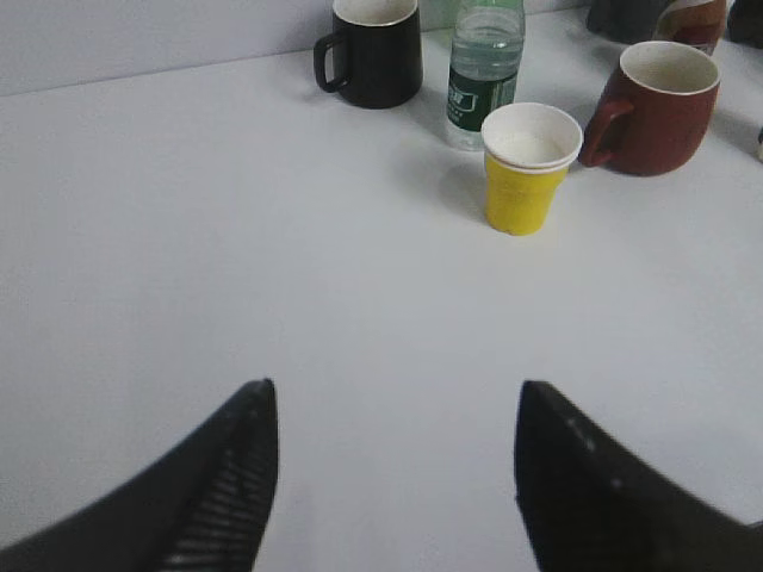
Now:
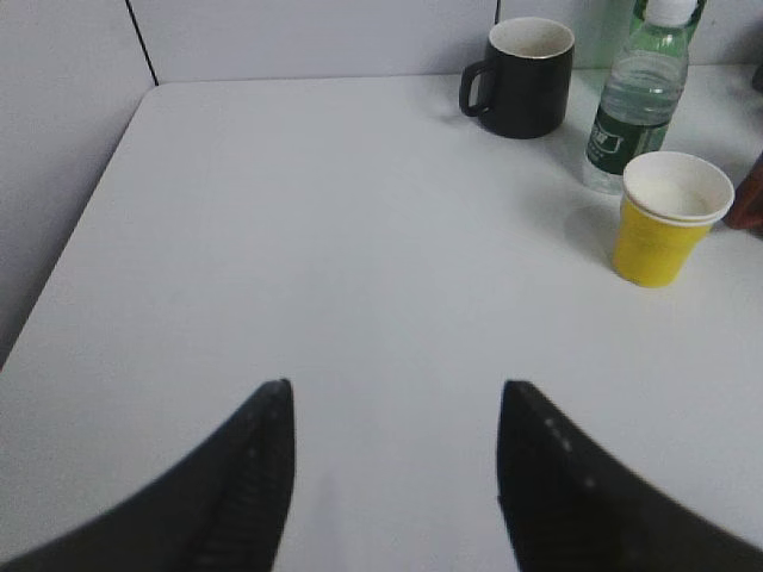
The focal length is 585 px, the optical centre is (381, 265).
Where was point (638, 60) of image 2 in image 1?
[478, 16]
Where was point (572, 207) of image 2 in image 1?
[443, 170]
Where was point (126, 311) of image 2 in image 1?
out of view
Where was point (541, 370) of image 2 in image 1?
[437, 333]
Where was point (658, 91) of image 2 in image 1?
[502, 44]
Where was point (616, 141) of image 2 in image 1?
[472, 99]
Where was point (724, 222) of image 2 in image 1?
[579, 162]
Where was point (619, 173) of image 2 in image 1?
[478, 130]
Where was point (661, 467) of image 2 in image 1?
hidden
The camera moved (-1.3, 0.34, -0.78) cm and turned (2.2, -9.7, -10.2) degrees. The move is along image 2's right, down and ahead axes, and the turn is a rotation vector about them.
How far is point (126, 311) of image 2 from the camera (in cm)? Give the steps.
Match in image 1: out of view, so can't triangulate
Depth ≈ 45.1 cm
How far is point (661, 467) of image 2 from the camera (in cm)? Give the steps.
Match in image 1: hidden, so can't triangulate
Depth ≈ 35.3 cm
